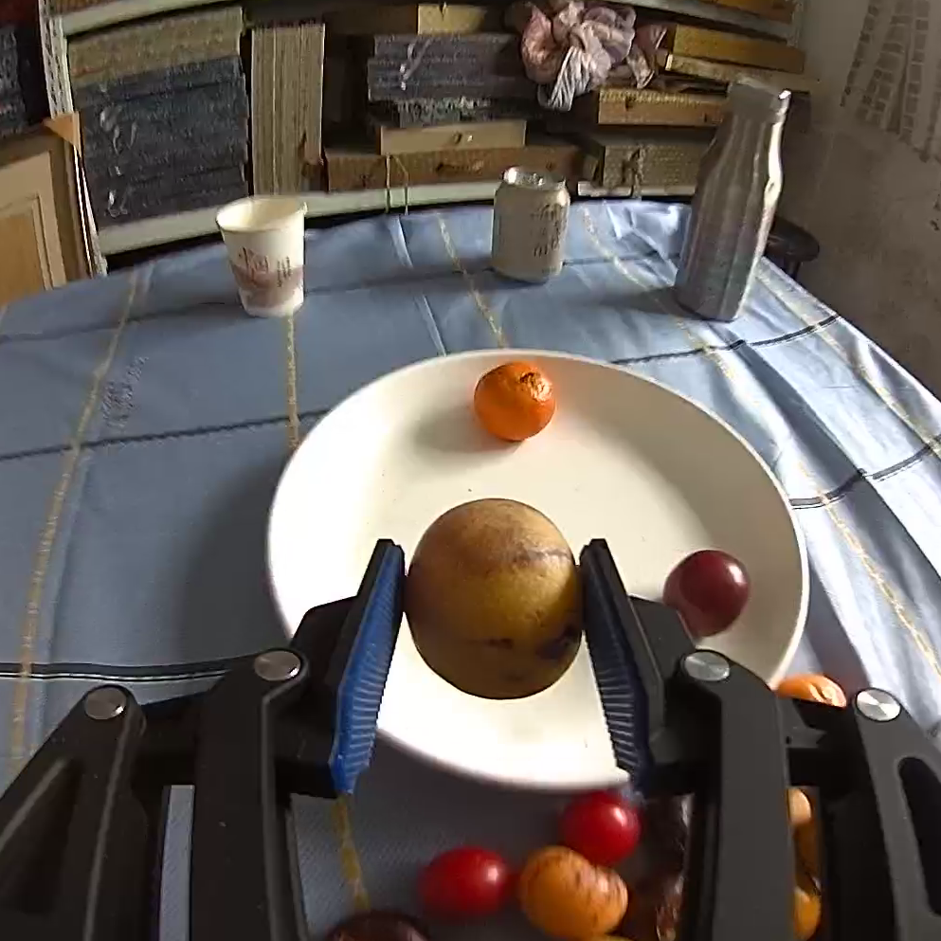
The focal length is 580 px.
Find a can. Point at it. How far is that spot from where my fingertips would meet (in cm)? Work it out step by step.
Where the fingertips would meet: pixel (488, 565), depth ≈ 13.1 cm
Can: pixel (532, 206), depth ≈ 46.2 cm
Forward = object depth - fingertip depth = 46.2 - 13.1 = 33.1 cm
Right of the fingertips ≈ 3.6 cm
Down from the fingertips ≈ -20.7 cm
Total distance = √(forward² + right² + down²) = √(33.1² + 3.6² + (-20.7)²) = 39.2 cm
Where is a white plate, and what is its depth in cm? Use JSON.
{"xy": [637, 466], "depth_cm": 33.1}
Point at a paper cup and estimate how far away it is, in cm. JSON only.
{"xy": [262, 231], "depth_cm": 39.1}
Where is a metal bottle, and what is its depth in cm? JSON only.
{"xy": [736, 189], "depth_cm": 42.0}
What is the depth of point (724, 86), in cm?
123.8
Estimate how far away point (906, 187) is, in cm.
116.4
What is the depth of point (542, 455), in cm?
33.5
